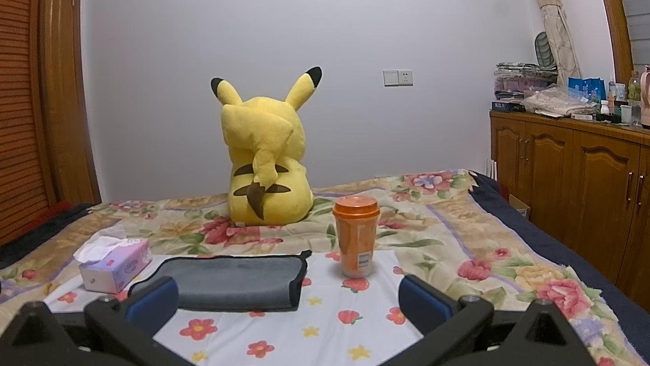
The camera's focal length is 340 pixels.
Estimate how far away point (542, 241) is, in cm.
60.9
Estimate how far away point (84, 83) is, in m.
1.820
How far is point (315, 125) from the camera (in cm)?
182.2
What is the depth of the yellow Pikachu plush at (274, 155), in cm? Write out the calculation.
Real span ≈ 35.1 cm
Opposite edges: (268, 98), (283, 224)
Apparent span = √((283 - 268)² + (224 - 98)²) = 127 px
Depth = focal length × real span / apparent span = 340 × 35.1 / 127 = 94.0 cm
